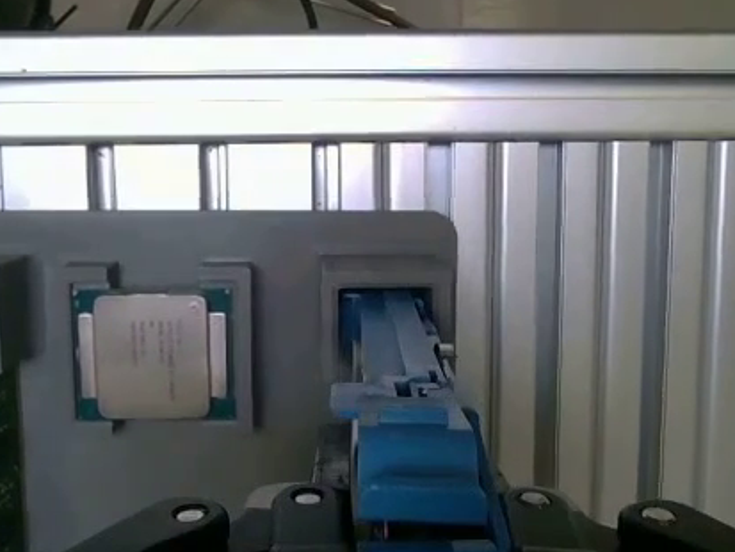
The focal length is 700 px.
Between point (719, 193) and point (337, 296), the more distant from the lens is point (719, 193).
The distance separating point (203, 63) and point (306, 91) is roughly 37 mm.
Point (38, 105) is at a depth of 233 mm.
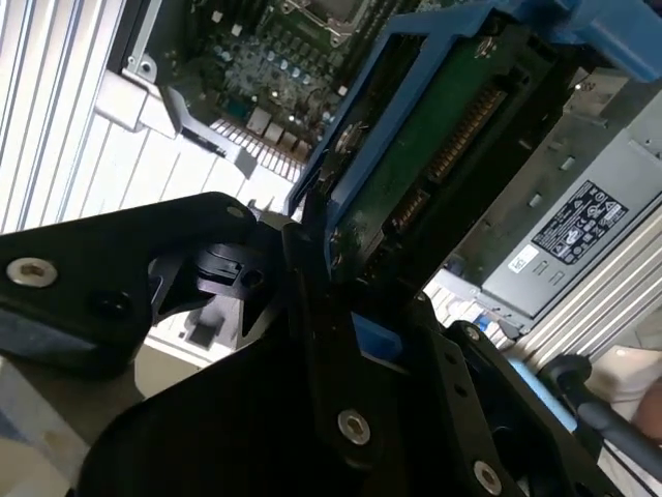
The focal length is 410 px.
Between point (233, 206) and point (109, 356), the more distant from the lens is point (233, 206).
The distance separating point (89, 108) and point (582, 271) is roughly 530 mm.
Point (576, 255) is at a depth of 355 mm.
